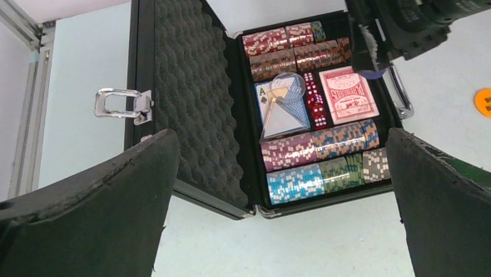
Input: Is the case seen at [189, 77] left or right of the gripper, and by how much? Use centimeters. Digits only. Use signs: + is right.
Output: -10.6
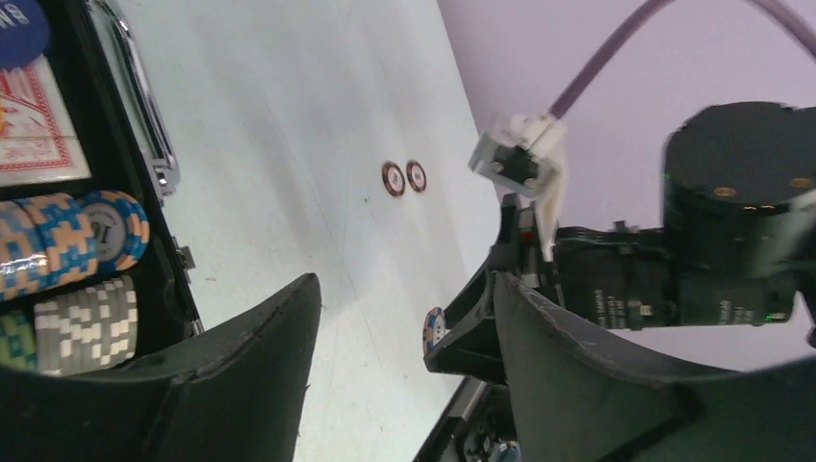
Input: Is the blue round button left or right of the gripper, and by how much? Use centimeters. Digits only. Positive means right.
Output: -17.2
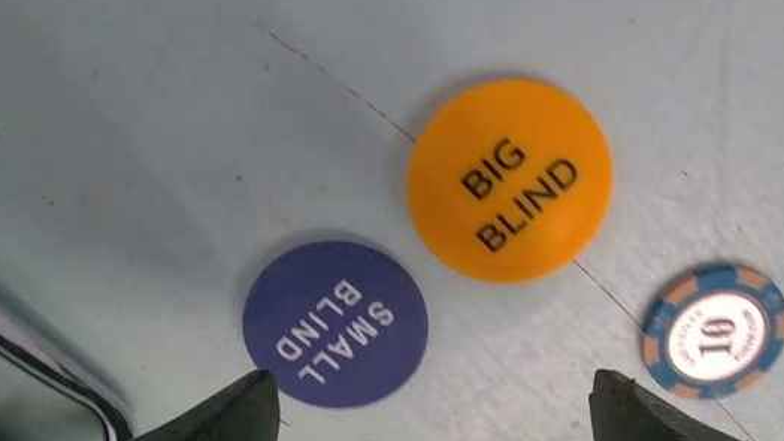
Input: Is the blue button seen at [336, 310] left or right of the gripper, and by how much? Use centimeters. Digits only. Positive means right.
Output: -2.5
